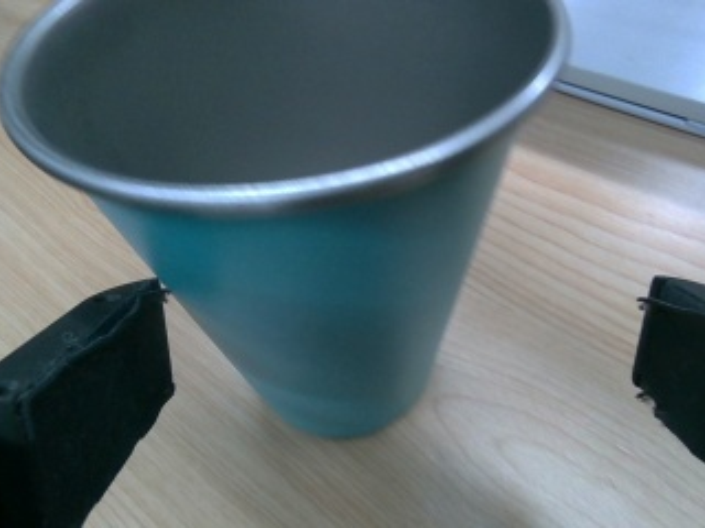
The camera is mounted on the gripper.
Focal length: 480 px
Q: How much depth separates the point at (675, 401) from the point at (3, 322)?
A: 108 mm
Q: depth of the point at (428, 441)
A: 143 mm
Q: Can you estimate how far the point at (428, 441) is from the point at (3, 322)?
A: 165 mm
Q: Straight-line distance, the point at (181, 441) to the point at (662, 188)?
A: 211 mm
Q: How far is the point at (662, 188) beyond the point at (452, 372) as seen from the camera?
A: 44 mm
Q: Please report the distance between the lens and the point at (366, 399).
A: 122 mm
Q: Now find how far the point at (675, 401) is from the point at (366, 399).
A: 68 mm
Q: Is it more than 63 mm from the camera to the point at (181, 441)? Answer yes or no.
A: Yes
